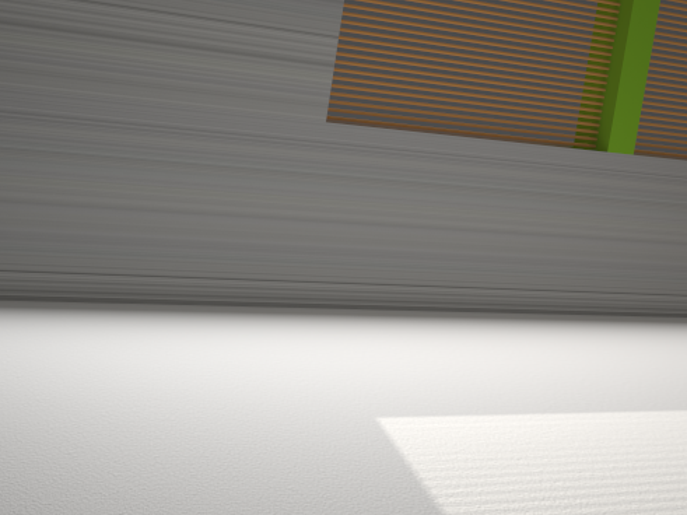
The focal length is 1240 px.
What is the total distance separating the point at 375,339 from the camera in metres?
4.14

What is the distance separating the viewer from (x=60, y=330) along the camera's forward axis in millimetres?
3672

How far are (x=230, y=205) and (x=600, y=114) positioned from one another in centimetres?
165

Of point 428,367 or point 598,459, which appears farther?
point 428,367

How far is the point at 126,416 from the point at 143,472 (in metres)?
0.35

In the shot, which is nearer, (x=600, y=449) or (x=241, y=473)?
(x=241, y=473)

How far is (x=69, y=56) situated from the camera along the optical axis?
12.5 ft

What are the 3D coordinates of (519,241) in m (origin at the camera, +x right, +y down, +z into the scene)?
(0.68, -0.06, 4.80)

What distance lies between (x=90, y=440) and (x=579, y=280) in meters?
2.63

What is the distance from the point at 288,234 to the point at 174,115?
1.99 feet

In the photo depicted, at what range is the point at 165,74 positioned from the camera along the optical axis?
156 inches

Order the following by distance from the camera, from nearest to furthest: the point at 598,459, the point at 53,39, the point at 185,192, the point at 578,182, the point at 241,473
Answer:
the point at 241,473 → the point at 598,459 → the point at 53,39 → the point at 185,192 → the point at 578,182

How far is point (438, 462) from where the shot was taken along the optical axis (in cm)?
307

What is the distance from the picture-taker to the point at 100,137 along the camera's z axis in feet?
12.9

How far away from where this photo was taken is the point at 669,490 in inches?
123

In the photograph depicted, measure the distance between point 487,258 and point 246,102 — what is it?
3.90 feet

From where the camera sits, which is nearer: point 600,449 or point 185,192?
point 600,449

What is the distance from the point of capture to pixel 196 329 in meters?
3.92

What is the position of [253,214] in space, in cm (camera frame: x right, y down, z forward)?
(-31, -15, 424)

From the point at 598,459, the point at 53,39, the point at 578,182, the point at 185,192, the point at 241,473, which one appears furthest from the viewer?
the point at 578,182

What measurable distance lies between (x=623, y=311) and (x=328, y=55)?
1760mm

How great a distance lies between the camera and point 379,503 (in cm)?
276

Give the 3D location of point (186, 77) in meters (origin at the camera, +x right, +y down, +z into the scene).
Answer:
(-0.51, -0.59, 4.00)
